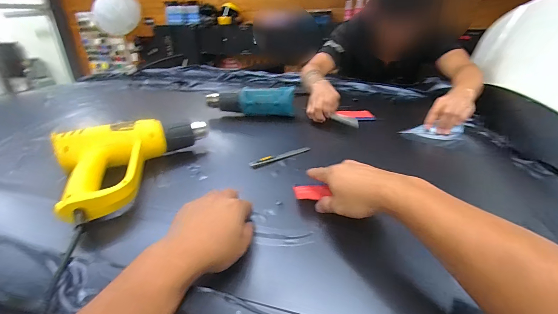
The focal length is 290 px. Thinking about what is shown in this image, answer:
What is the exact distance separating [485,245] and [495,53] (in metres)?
1.004

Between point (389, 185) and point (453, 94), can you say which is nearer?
point (389, 185)

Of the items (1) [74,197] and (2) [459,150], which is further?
(2) [459,150]

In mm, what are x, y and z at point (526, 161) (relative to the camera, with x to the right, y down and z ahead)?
(476, 9, 561)

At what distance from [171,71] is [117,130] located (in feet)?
3.164

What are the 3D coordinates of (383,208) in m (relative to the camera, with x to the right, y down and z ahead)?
(0.113, 0.056, 0.315)

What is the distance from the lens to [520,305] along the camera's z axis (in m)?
0.202

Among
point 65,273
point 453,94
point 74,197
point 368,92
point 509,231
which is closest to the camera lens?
point 509,231

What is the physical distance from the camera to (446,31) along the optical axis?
90.4cm

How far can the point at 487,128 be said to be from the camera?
29.30 inches

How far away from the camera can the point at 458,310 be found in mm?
301

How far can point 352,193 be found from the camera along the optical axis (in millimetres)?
342

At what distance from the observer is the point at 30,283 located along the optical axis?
0.987ft

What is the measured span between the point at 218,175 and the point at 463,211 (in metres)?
0.375

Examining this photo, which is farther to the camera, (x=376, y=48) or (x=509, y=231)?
(x=376, y=48)

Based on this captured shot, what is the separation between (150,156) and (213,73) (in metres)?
0.939

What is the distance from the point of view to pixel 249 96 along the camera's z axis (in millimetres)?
753

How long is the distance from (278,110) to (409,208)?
498mm

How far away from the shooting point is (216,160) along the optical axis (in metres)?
0.564

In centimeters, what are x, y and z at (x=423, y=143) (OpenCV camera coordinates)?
(34.4, -3.2, 69.6)

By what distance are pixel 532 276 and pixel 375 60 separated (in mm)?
1031

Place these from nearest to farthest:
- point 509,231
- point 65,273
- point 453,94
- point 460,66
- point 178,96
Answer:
point 509,231 → point 65,273 → point 453,94 → point 460,66 → point 178,96

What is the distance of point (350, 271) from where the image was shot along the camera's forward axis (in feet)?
1.197
